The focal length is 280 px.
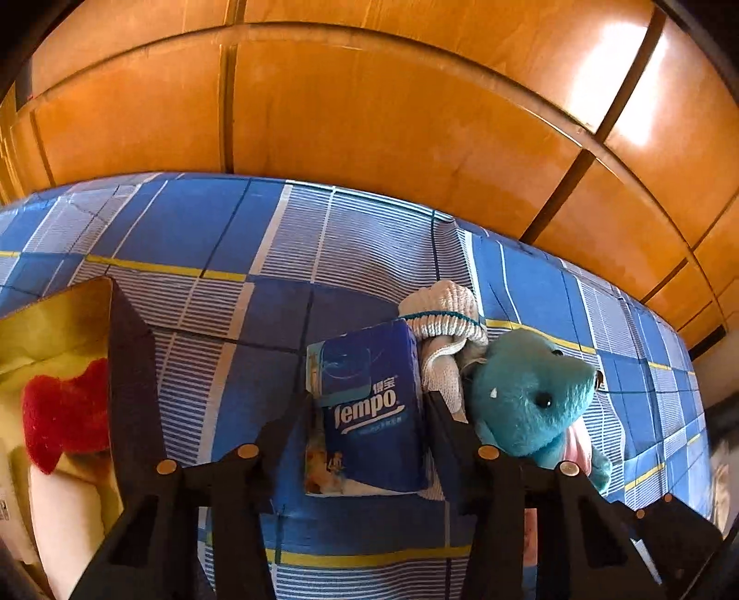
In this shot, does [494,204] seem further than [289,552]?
Yes

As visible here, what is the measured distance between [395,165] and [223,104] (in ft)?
0.631

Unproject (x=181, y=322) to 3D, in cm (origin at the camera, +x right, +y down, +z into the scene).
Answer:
(-11.4, 0.1, 14.7)

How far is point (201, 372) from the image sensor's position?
135 millimetres

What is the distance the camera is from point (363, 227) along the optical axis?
0.224 m

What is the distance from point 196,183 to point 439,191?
0.253 metres

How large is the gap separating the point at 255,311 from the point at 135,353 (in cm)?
7.9

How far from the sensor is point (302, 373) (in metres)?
0.149

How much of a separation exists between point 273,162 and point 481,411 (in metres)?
0.295

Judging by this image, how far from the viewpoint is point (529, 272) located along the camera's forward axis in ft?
0.824

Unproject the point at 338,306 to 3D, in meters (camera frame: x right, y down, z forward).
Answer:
(-0.018, -0.010, 0.179)

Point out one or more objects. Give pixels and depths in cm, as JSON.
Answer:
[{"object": "dark box", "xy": [134, 369], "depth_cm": 11.2}, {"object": "blue checked sheet", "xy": [185, 231], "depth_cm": 18.3}, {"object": "teal plush toy", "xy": [531, 397], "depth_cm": 11.7}, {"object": "dark blue Tempo tissue pack", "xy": [370, 411], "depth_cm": 10.7}]

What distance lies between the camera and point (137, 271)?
0.156 metres

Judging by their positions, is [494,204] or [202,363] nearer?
[202,363]

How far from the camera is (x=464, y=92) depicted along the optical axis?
7.24 inches

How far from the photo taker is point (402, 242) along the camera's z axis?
0.747 ft

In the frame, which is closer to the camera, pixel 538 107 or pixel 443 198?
pixel 538 107

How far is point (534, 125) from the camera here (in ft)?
0.644
